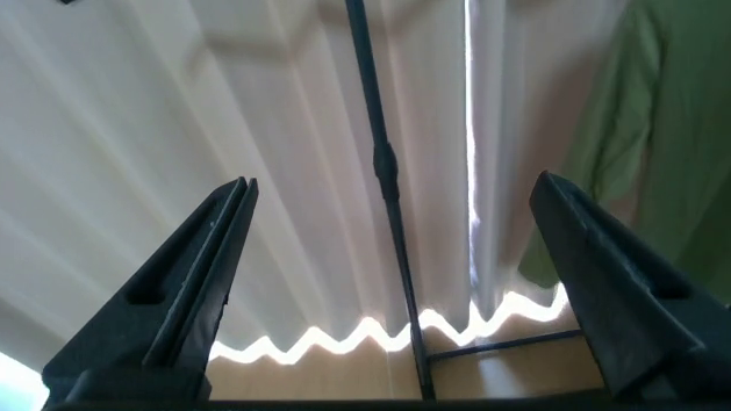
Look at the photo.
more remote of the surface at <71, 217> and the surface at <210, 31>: The surface at <71, 217>
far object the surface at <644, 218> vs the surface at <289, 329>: The surface at <289, 329>
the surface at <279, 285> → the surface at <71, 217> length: 500 millimeters
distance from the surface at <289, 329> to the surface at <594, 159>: 959 millimeters
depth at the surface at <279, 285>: 1044 millimeters
